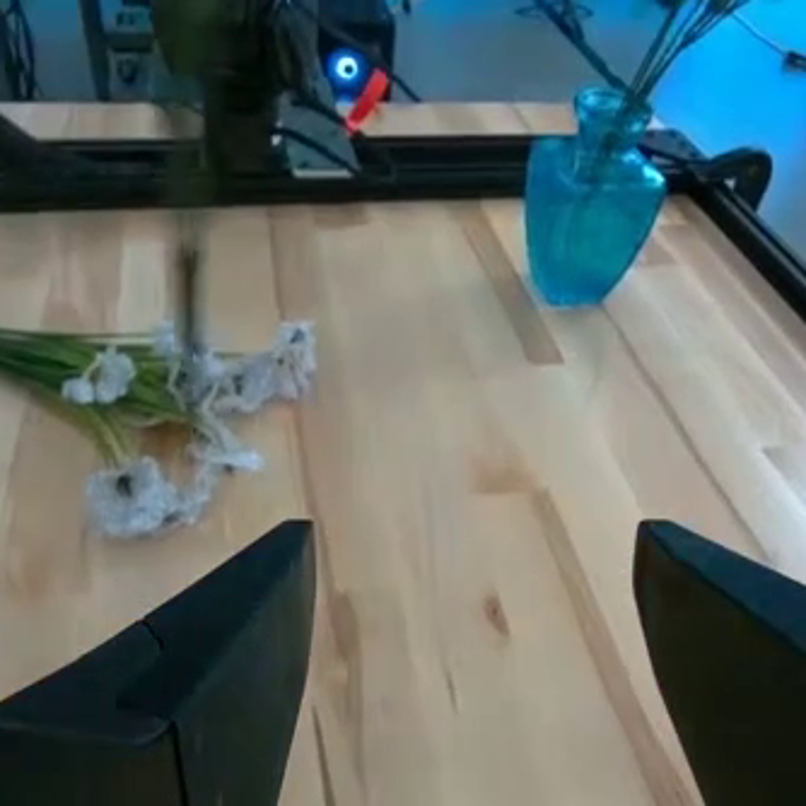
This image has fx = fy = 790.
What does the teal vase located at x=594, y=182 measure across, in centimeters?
about 9 centimeters
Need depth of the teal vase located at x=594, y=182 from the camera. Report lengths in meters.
about 0.46 meters
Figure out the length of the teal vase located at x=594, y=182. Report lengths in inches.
about 5 inches
